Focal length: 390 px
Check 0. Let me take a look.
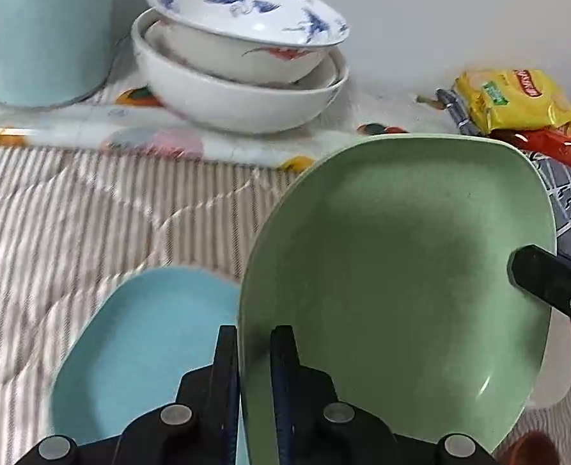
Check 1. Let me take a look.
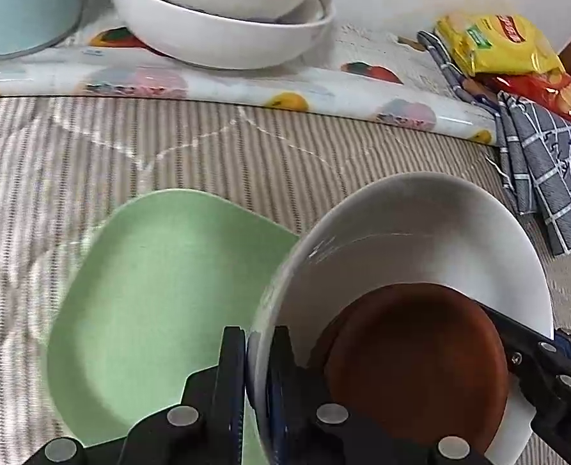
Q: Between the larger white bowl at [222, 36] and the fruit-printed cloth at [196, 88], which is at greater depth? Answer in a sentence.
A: For the larger white bowl at [222, 36] versus the fruit-printed cloth at [196, 88], the deeper object is the fruit-printed cloth.
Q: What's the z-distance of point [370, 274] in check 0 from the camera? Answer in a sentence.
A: The camera sees point [370, 274] in check 0 at a depth of 148 mm.
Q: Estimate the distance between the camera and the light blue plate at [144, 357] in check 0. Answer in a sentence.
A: Along the camera's viewing axis, the light blue plate at [144, 357] in check 0 is 203 mm out.
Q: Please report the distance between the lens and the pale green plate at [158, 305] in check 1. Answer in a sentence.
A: The picture puts the pale green plate at [158, 305] in check 1 at a depth of 196 mm.
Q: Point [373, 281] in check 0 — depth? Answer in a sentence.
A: The picture puts point [373, 281] in check 0 at a depth of 149 mm.
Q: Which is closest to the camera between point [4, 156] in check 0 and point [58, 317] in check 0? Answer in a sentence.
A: Weighing point [4, 156] in check 0 against point [58, 317] in check 0 for camera distance, the nearer is point [58, 317] in check 0.
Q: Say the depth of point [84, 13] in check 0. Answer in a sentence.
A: The estimated depth of point [84, 13] in check 0 from the camera is 252 mm.
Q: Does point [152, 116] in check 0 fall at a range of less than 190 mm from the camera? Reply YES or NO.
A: NO
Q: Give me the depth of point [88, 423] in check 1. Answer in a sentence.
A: The z-distance from the camera to point [88, 423] in check 1 is 152 mm.
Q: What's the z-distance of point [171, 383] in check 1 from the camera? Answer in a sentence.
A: The distance from the camera to point [171, 383] in check 1 is 184 mm.
